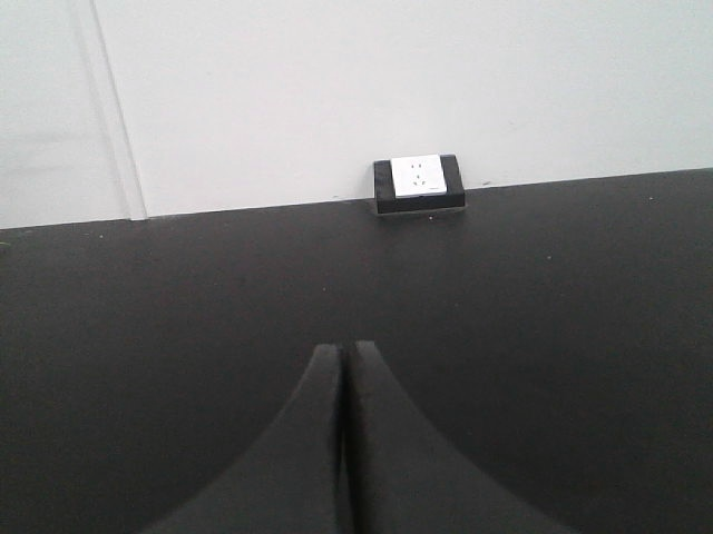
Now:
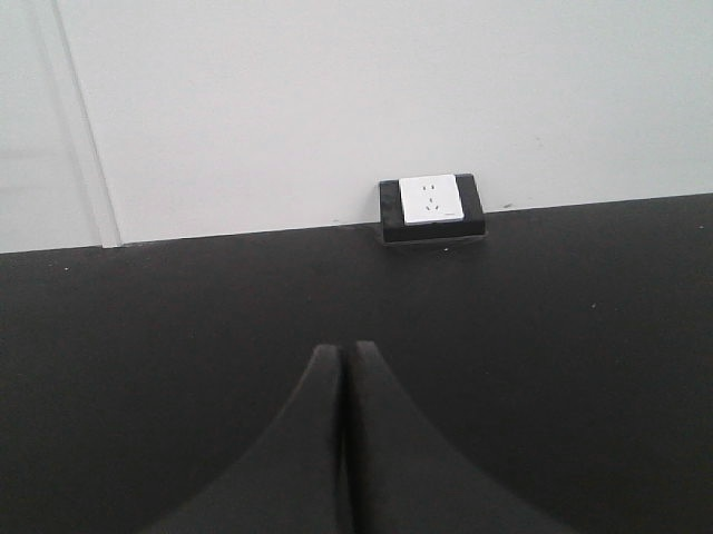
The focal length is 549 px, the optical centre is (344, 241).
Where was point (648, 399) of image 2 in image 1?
[583, 319]
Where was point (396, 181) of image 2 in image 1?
[388, 161]
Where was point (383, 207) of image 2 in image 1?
[377, 183]
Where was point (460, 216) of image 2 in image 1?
[443, 190]
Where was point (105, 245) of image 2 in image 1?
[132, 218]
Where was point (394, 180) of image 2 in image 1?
[387, 160]
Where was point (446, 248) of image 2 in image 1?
[431, 217]
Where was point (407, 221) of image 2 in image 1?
[397, 195]
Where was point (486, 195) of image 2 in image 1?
[466, 172]
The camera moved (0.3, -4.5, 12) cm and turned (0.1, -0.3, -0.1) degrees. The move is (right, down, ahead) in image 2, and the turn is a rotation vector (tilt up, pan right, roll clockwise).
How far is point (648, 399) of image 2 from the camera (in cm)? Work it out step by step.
Match in image 1: (583, 319)
Lens distortion: small
Corrected for the turn = (583, 319) rotated by (-0.1, 0.3, 0.1) degrees = (586, 321)
Disparity in y = 321 - 399 = -78 px
Pixels from centre = 321 - 241 = 80 px
Depth = (focal length · move down - pixels from centre · move ahead) / disparity = (549 · (-4.5) - 80 · 12) / (-78) = (-2470.5 - 960) / (-78) = -3430.5 / (-78) = 44.0 cm
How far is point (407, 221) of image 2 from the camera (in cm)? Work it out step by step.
Match in image 1: (397, 195)
Lens distortion: small
Corrected for the turn = (397, 195) rotated by (-0.1, 0.3, 0.1) degrees = (400, 196)
Disparity in y = 196 - 221 = -25 px
Pixels from centre = 196 - 241 = -45 px
Depth = (focal length · move down - pixels from centre · move ahead) / disparity = (549 · (-4.5) - (-45) · 12) / (-25) = (-2470.5 - (-540)) / (-25) = -1930.5 / (-25) = 77.2 cm
